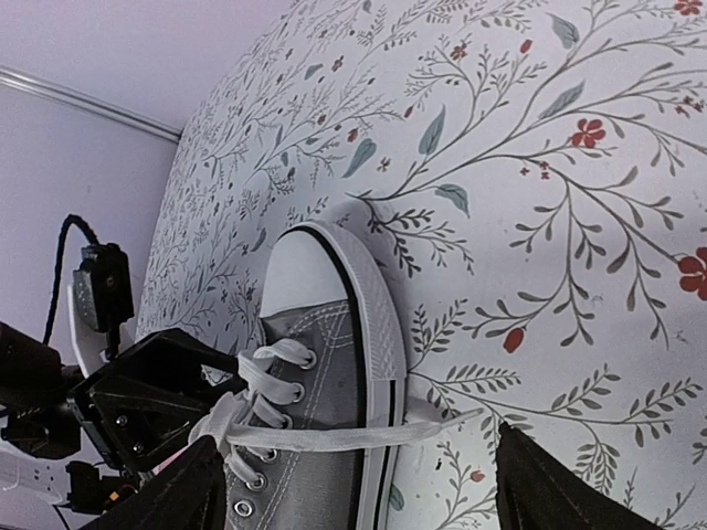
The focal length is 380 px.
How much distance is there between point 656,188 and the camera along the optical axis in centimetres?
10.8

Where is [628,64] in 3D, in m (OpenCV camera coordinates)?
(0.122, -0.088, 0.121)

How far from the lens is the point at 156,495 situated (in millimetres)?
61

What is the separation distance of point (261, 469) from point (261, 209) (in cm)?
24.3

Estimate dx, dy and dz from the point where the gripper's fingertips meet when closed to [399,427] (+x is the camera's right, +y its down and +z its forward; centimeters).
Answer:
(1.8, 2.1, 6.2)

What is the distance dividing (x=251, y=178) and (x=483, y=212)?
0.280 meters

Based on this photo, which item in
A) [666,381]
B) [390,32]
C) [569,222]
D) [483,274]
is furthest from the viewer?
[390,32]

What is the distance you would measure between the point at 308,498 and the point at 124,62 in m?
0.804

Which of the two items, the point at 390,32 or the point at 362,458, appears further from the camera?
the point at 390,32

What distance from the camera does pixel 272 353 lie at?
17.3cm

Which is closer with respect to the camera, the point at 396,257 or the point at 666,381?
the point at 666,381

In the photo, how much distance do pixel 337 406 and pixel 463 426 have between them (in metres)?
0.056

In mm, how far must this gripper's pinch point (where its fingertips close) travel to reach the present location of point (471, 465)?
75

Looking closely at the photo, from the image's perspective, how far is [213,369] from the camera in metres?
0.248

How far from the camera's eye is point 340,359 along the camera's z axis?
0.167m

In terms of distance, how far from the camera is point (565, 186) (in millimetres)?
139

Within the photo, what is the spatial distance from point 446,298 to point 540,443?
0.078 meters

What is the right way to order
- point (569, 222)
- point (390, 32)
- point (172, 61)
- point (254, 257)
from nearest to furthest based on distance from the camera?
point (569, 222), point (390, 32), point (254, 257), point (172, 61)

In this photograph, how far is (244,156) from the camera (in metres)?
0.414

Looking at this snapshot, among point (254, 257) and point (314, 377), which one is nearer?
point (314, 377)

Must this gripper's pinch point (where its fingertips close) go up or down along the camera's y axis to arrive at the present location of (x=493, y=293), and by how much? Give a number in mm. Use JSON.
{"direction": "up", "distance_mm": 39}

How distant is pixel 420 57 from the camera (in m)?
0.226

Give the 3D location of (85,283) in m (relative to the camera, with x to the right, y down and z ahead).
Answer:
(-0.164, 0.012, 0.189)

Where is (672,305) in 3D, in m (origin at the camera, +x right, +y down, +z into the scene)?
(0.109, 0.015, 0.098)

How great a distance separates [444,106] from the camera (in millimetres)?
200

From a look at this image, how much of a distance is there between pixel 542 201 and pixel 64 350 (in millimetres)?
877

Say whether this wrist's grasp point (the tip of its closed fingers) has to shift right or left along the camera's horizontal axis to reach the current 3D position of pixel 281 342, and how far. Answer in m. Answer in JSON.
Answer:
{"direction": "left", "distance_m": 0.036}
